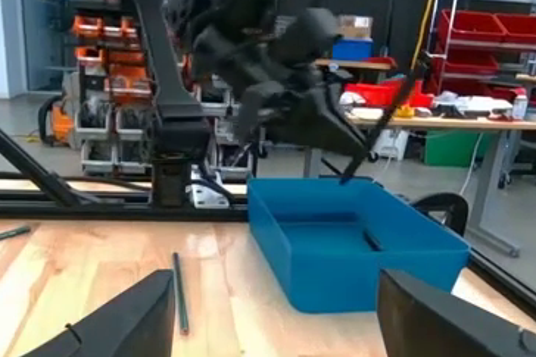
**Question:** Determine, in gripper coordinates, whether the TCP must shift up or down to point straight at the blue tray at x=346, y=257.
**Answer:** Down

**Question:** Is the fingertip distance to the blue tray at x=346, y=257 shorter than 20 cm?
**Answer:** No

